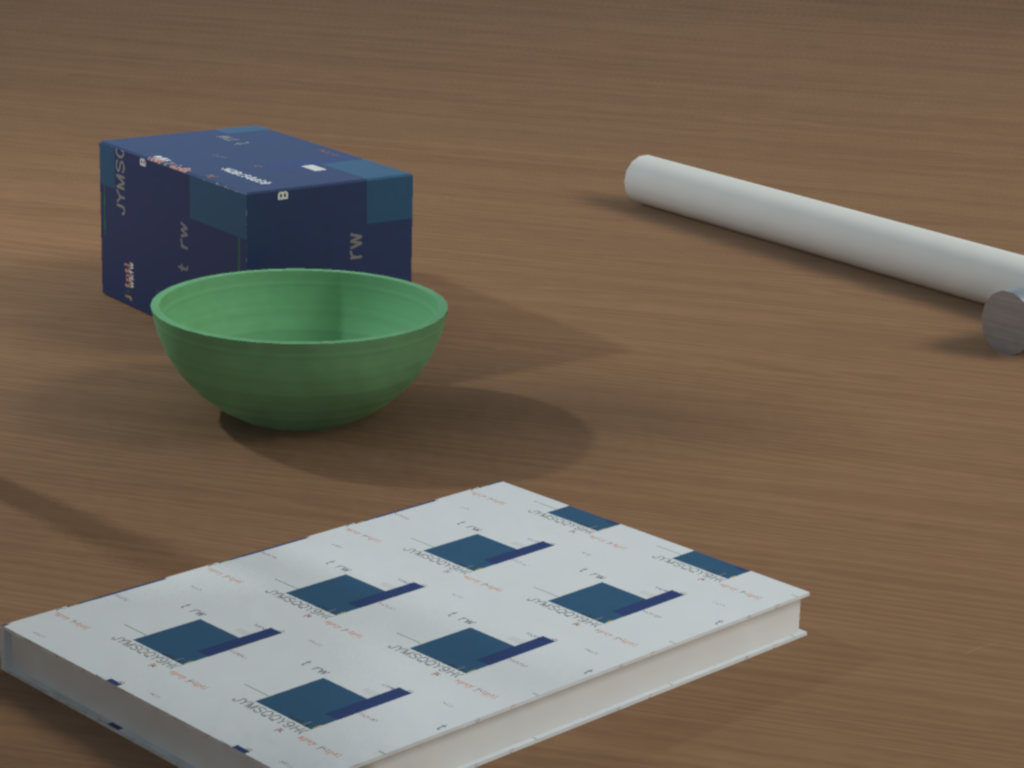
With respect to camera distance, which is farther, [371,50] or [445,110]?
[371,50]

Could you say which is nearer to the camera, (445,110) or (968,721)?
(968,721)

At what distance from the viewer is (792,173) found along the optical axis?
4.323 ft

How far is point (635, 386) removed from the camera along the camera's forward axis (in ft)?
2.988

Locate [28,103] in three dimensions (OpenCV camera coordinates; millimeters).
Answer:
(-298, -173, 1460)

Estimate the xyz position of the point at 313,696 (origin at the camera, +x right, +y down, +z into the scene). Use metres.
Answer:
(-0.050, 0.078, 0.595)

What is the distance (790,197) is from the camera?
1.134 metres

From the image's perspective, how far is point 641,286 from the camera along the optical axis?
106.2 centimetres

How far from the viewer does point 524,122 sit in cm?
144.6

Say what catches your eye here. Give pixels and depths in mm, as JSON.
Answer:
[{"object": "box", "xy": [244, 210], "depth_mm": 913}]

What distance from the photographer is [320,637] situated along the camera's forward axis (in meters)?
0.631

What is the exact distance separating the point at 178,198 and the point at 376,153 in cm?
39.4

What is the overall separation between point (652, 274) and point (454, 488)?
31.7 centimetres

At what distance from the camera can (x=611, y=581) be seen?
0.676 m

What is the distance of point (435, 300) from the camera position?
0.869 m

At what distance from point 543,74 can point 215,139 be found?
63.9cm

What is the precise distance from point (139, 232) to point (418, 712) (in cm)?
44.4

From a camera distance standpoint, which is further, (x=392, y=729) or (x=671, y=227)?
(x=671, y=227)
